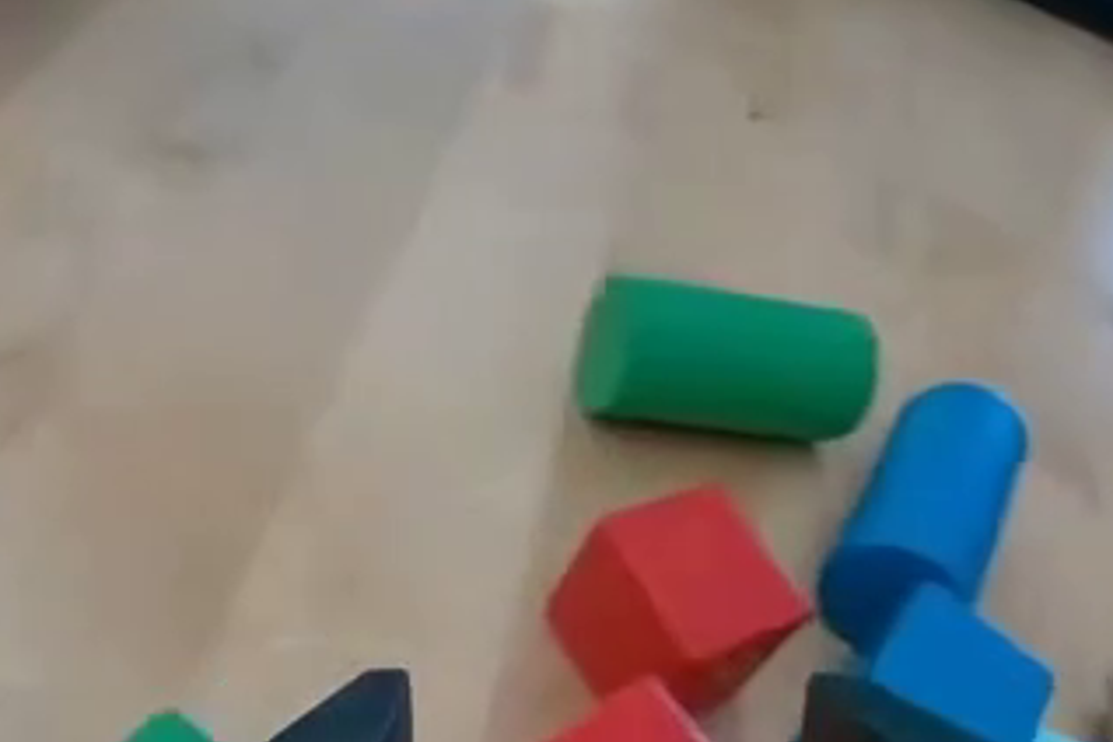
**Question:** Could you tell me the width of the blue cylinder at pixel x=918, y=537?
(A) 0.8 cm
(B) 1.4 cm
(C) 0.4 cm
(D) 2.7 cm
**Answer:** D

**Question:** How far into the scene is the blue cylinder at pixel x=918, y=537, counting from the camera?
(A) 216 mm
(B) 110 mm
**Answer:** A

